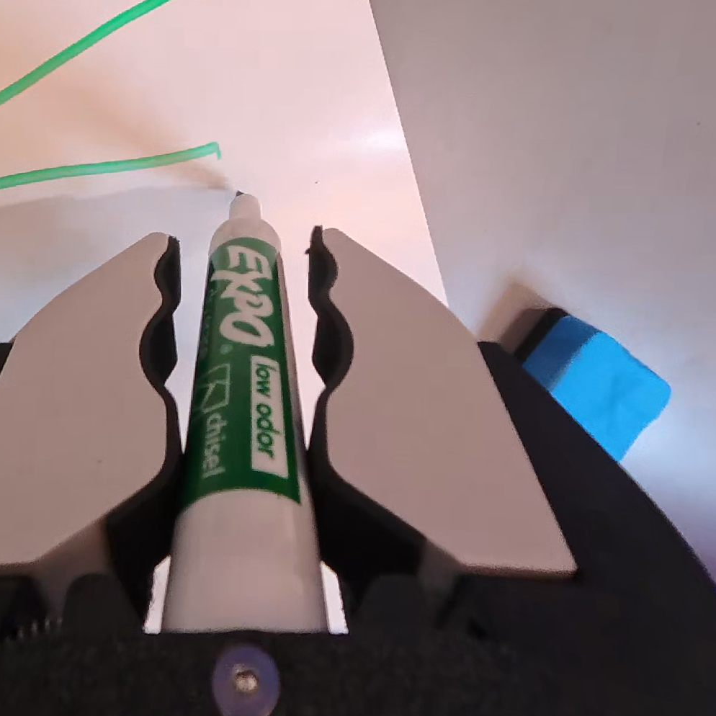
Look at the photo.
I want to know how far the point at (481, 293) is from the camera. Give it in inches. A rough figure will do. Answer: 8 in
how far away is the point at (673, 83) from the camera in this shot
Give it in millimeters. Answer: 204 mm
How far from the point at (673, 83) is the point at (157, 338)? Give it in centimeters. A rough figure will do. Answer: 20 cm
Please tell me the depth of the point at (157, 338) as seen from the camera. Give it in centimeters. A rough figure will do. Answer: 9 cm
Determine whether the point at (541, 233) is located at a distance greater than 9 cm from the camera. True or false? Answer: true
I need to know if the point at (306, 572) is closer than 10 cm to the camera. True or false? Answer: true
